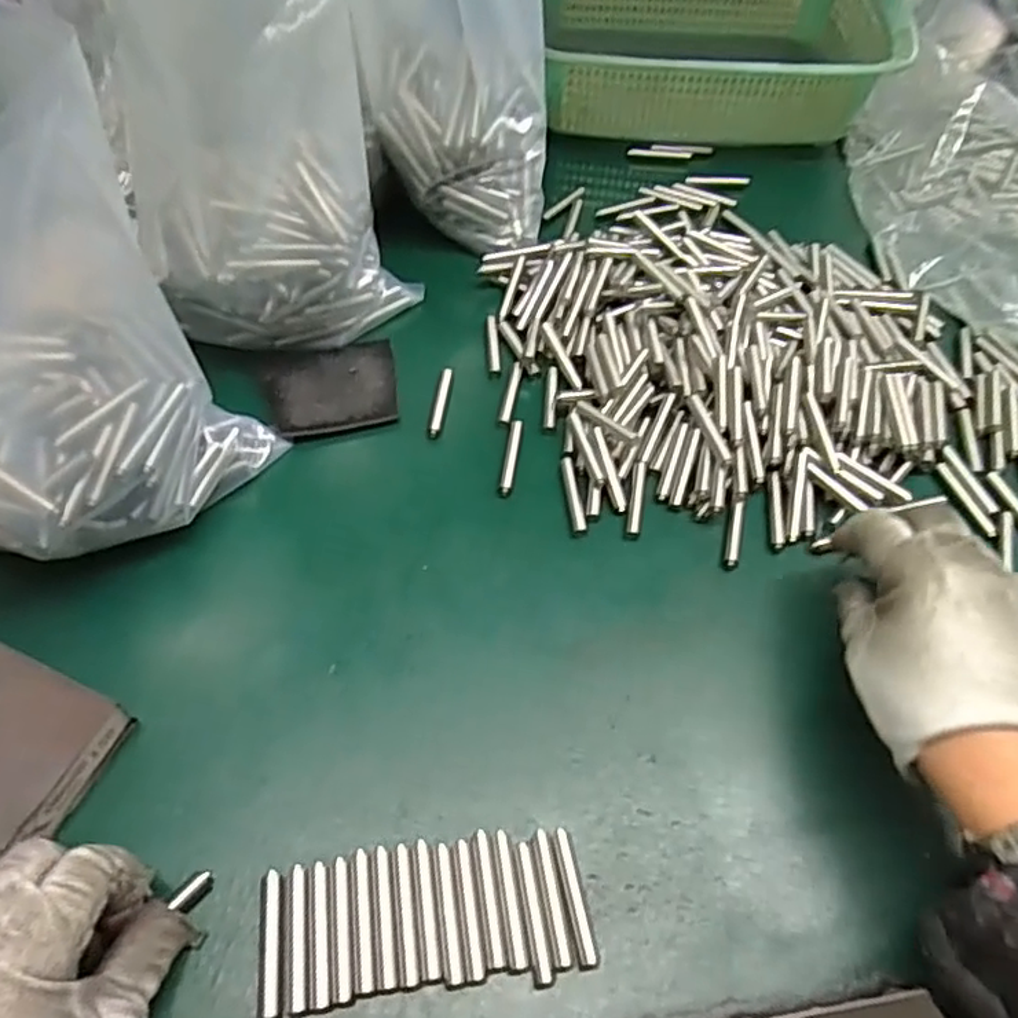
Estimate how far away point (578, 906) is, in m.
0.30
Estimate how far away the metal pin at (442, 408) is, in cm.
44.8
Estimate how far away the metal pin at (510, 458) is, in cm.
42.5
